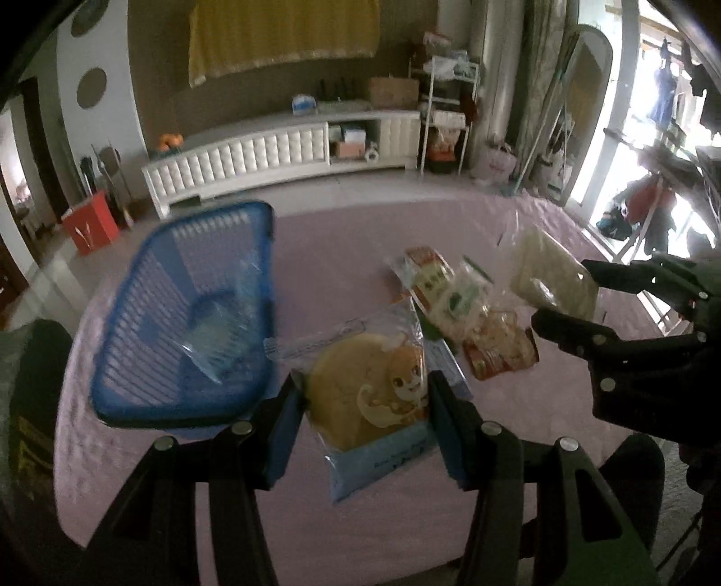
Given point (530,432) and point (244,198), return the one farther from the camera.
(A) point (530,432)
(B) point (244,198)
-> (B) point (244,198)
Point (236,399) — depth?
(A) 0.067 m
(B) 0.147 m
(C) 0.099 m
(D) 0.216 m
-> (B) 0.147 m
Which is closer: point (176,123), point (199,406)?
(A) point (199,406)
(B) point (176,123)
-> (A) point (199,406)
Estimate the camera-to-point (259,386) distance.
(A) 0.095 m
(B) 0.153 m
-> (B) 0.153 m
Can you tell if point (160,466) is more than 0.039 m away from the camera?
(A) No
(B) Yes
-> (B) Yes
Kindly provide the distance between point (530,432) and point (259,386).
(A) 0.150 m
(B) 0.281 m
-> (B) 0.281 m
